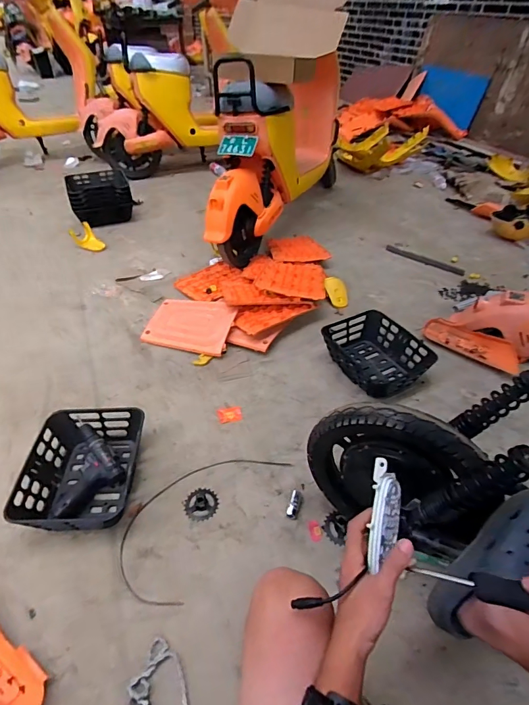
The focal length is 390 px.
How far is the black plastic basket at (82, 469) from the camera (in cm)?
101.7
